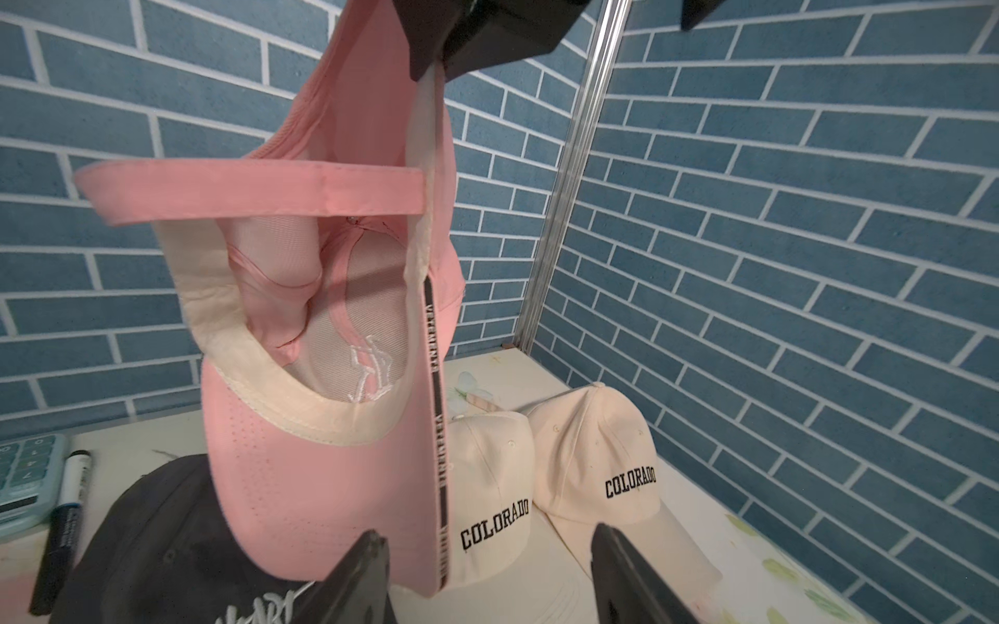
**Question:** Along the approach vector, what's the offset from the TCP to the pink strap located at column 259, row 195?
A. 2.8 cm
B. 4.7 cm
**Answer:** B

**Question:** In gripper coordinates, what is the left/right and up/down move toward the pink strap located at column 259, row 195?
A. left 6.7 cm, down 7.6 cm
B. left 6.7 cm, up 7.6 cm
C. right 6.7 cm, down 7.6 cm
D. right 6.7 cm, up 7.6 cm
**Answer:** B

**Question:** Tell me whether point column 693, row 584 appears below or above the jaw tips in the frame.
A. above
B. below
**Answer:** B

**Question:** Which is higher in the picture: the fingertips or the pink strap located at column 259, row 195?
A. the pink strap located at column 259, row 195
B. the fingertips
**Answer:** A

